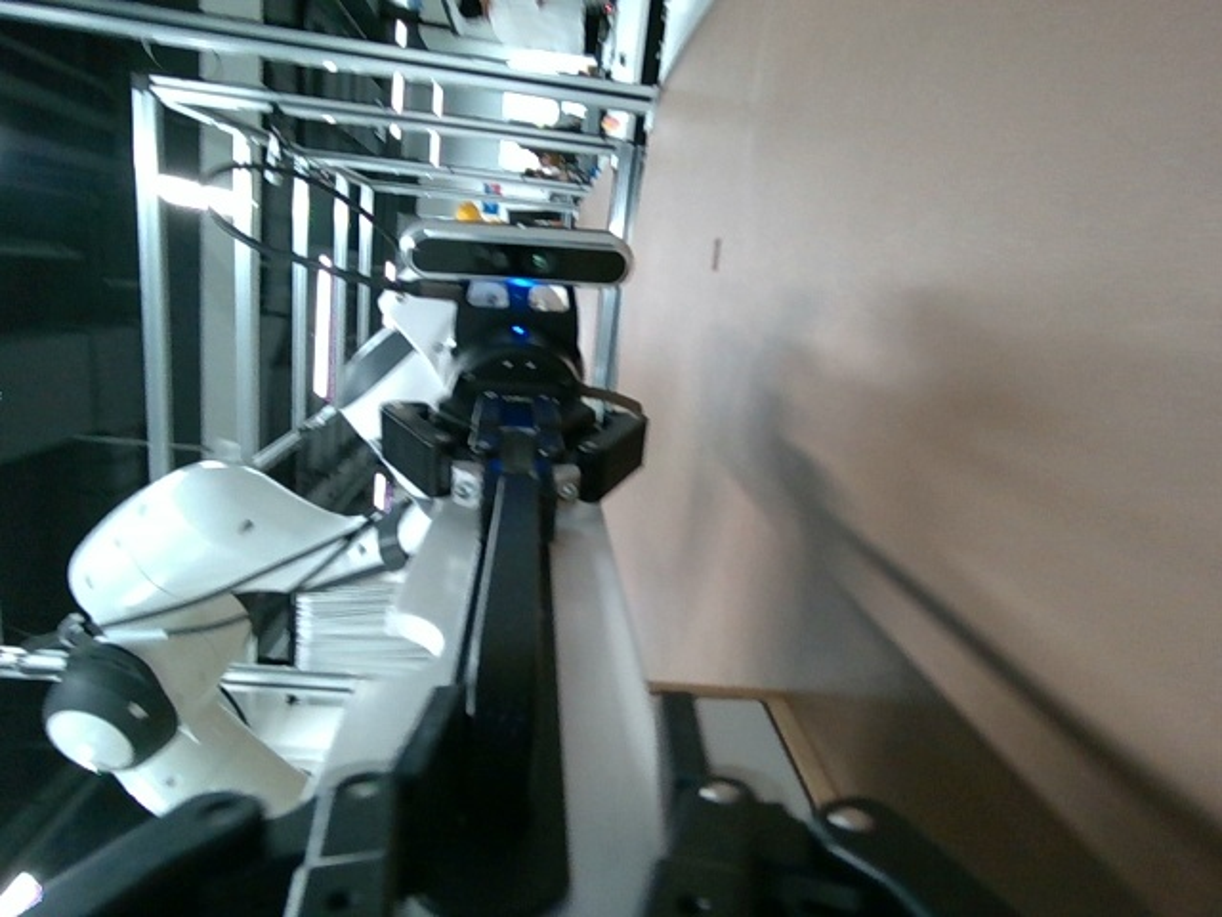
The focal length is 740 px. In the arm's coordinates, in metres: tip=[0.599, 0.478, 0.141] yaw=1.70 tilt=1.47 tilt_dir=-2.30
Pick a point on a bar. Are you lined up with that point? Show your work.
Bar: at (505, 652)
Where the gripper would land if it went straight down: (580, 731)
Offset right in the picture ~ 0.020 m, ignoring height (the point only appears left of the landing spot because of the viewpoint)
Offset up in the picture ~ 0.008 m
Picture right, in the arm's axes = (cos(yaw), sin(yaw)) = (cos(1.70), sin(1.70)) = (-0.129, 0.992)
Picture up, in the arm's axes = (-sin(yaw), cos(yaw)) = (-0.992, -0.129)
Move = offset right * picture right + offset up * picture up = 0.020 * (-0.129, 0.992) + 0.008 * (-0.992, -0.129) = (-0.011, 0.019) m
Target = tip + move = (0.599, 0.478) + (-0.011, 0.019) = (0.588, 0.497) m
Length of the move = sqrt((-0.011)**2 + 0.019**2) = 0.022 m
Lined up (within 0.02 m)? 0.022 >= 0.02, so no
